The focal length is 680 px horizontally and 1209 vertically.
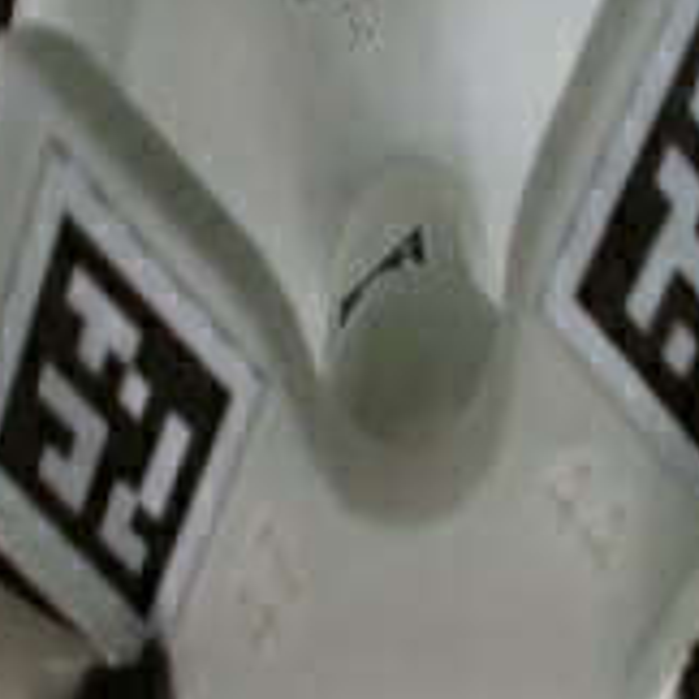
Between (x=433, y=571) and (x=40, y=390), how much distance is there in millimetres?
43

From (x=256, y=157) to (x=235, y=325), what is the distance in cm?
11.1

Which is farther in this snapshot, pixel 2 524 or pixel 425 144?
pixel 425 144

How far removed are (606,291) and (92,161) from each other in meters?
0.05

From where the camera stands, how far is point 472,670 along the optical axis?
79 mm

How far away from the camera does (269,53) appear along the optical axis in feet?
0.57

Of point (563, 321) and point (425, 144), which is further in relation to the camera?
point (425, 144)

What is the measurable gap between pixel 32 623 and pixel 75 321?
0.535 feet

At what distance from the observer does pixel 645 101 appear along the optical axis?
60 mm

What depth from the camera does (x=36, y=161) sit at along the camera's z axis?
0.07 m

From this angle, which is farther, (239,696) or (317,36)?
(317,36)

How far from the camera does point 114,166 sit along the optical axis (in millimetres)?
70

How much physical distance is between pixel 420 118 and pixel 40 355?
0.394 feet

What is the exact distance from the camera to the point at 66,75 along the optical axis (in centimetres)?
7.1

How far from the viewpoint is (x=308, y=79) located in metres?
0.17

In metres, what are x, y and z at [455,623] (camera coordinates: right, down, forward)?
(0.012, 0.018, 0.077)

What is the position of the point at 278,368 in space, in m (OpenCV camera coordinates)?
(-0.008, 0.001, 0.073)

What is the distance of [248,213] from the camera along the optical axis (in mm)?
182

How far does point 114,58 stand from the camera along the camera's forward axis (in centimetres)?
17.4

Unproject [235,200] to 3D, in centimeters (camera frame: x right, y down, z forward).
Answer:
(-3.0, -2.2, 18.2)

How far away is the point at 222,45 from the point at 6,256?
112 millimetres
